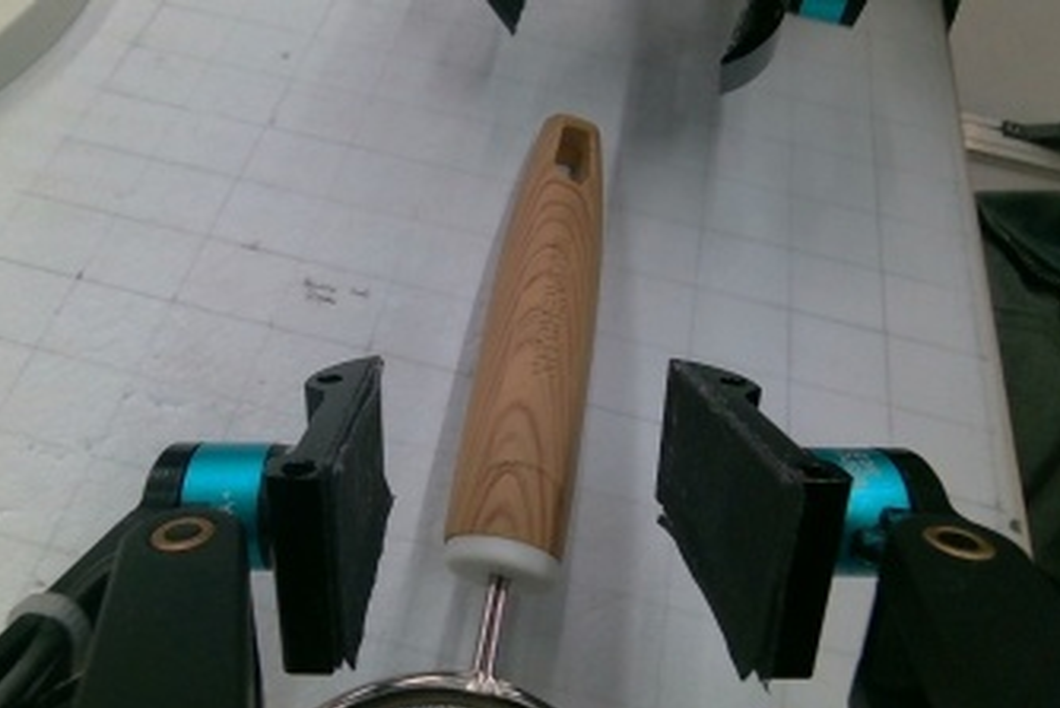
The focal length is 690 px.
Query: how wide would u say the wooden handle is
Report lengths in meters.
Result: 0.021 m
